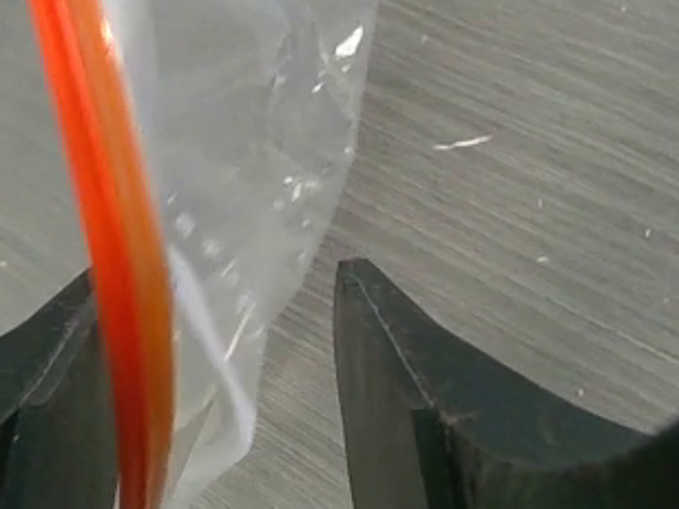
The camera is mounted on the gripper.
Are the camera and the surface at column 401, row 321 separated by more than 0.2 m?
no
Are the camera and the surface at column 363, row 231 separated by more than 0.6 m?
no
Are the camera and the surface at column 463, row 69 separated by more than 0.2 m?
yes
